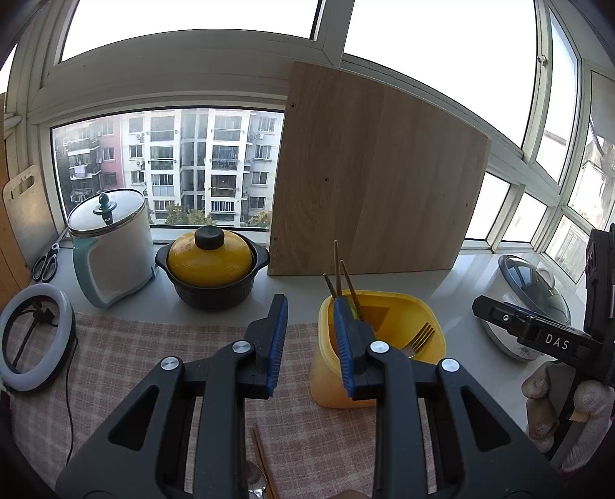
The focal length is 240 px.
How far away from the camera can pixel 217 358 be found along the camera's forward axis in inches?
2.78

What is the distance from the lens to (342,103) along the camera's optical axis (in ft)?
1.17

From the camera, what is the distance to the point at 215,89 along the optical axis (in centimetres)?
31.7

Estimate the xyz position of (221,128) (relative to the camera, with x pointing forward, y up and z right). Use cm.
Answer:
(42.5, 23.7, -18.1)

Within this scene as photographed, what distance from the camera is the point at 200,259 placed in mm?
334

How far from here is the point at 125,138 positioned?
364 mm

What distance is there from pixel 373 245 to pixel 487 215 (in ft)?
2.19

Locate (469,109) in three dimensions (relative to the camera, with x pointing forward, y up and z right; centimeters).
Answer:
(50.2, 39.8, 47.8)

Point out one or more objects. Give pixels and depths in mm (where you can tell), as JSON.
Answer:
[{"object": "loose chopstick", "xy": [263, 464]}, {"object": "yellow-lidded black pot", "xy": [211, 268], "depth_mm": 333}, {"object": "spoon", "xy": [255, 483]}, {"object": "ring light", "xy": [34, 337]}, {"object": "yellow plastic utensil holder", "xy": [398, 317], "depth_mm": 294}, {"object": "white canister", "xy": [111, 249], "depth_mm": 276}]

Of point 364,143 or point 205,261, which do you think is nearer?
point 205,261

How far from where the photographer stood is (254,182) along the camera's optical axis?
20.14 inches

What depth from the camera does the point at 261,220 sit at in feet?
1.85

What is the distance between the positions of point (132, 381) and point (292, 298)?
323mm

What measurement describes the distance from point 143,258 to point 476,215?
1.05 m

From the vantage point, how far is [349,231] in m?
0.48

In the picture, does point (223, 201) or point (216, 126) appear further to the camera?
point (223, 201)

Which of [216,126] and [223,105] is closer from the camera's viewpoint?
[223,105]

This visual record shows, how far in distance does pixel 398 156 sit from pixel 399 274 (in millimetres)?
294
